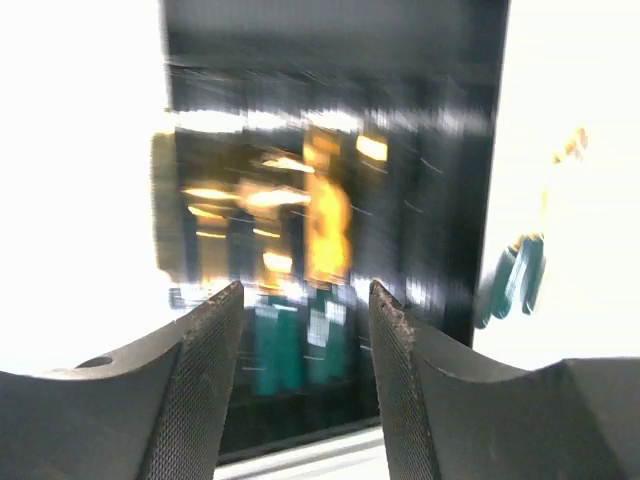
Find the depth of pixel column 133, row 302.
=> 26.5 cm.
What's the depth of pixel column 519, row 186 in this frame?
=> 33.7 cm.
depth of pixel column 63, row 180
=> 23.3 cm.
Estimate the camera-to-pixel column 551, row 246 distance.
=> 36.7 cm.
